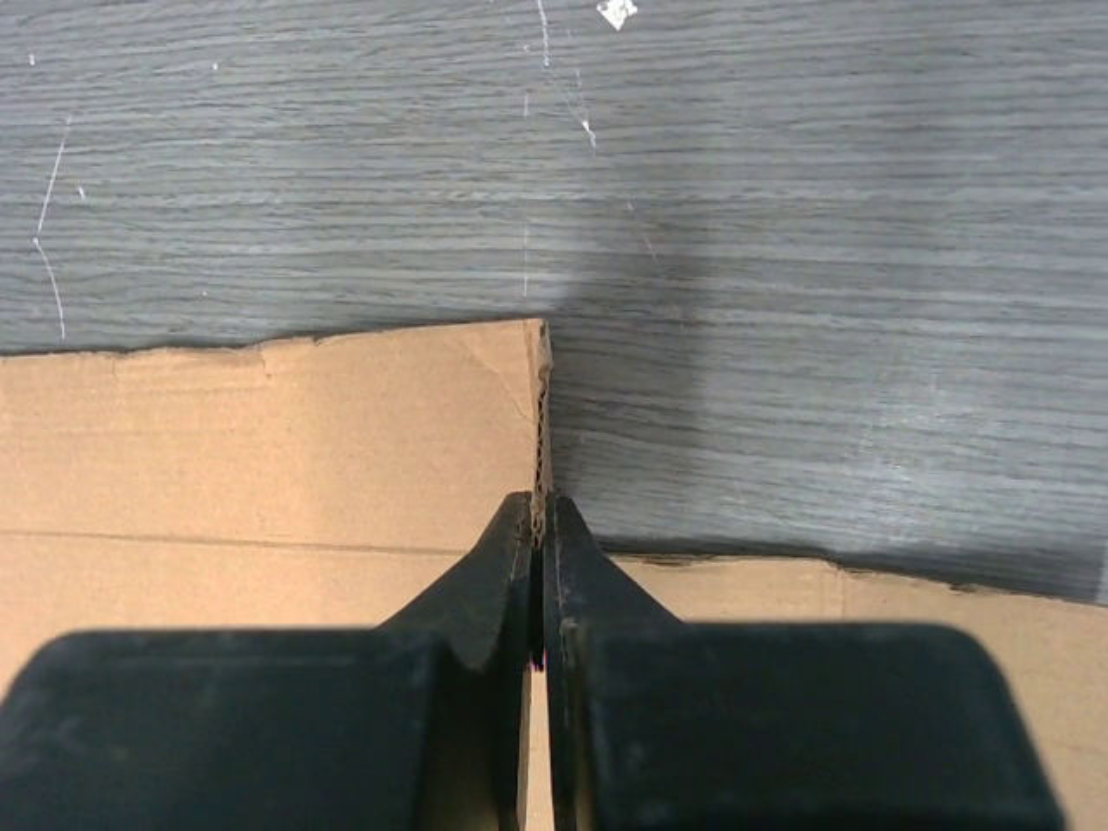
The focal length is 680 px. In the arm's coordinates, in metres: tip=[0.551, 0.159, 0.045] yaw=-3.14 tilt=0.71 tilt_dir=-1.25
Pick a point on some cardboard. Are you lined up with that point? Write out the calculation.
Cardboard: pixel (286, 483)
Where the gripper would land, going straight down: (560, 474)
Gap right in the image ≈ -0.080 m
Gap up in the image ≈ -0.009 m
Image right, in the arm's axes = (cos(yaw), sin(yaw)) = (cos(-3.14), sin(-3.14)) = (-1.000, -0.002)
Image up, in the arm's axes = (-sin(yaw), cos(yaw)) = (0.002, -1.000)
Move = gap right × image right + gap up × image up = -0.080 × (-1.000, -0.002) + (-0.009) × (0.002, -1.000) = (0.080, 0.009) m
New position = tip + move = (0.551, 0.159) + (0.080, 0.009) = (0.631, 0.168) m
Distance to move = √(0.080² + 0.009²) = 0.081 m
Lined up (within 0.02 m)? 0.081 ≥ 0.02, so no
